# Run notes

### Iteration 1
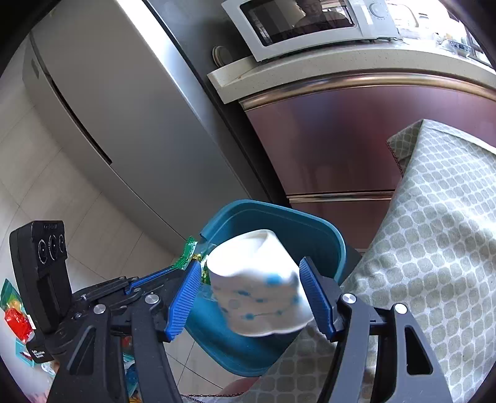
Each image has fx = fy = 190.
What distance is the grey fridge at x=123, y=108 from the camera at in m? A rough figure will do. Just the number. 0.35
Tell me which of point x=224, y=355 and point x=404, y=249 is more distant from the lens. point x=224, y=355
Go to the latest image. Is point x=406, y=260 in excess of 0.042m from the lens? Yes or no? Yes.
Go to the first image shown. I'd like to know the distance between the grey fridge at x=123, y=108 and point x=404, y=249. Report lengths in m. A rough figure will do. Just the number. 0.57

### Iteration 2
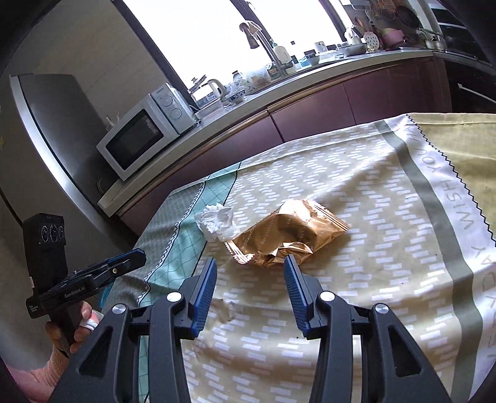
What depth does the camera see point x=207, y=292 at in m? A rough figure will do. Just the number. 0.10
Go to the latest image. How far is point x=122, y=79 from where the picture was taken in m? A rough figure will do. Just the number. 0.75

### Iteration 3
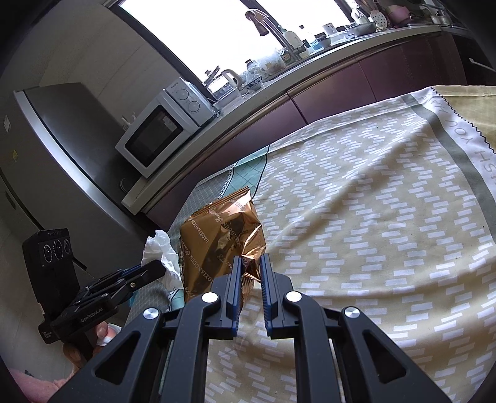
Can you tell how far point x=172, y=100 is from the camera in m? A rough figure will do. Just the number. 0.64
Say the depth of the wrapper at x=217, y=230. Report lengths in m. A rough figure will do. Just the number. 0.15
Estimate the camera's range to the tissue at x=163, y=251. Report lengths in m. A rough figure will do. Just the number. 0.18
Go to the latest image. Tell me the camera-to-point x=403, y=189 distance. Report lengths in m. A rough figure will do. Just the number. 0.13
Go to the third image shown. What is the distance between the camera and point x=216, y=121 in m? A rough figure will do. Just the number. 0.62

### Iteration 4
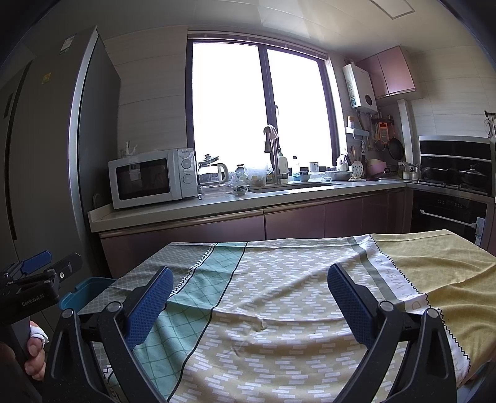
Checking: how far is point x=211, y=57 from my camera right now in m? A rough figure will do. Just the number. 1.18
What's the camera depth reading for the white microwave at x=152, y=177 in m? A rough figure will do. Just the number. 0.82
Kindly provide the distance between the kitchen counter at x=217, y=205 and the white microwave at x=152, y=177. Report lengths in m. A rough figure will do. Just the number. 0.37
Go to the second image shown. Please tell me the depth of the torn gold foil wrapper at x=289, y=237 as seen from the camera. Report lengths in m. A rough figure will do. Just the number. 0.18
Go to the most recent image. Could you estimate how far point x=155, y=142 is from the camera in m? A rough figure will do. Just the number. 1.10
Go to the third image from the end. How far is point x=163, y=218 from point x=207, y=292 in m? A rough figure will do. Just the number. 0.36
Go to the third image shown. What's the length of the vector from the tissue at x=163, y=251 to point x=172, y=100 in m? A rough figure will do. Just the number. 0.72
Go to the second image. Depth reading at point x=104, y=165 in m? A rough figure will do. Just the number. 0.75
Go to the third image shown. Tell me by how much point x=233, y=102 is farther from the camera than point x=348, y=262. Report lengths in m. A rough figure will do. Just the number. 0.60
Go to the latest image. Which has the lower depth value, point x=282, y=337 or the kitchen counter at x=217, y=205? point x=282, y=337
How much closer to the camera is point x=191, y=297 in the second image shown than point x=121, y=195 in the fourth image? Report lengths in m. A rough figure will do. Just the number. 0.70
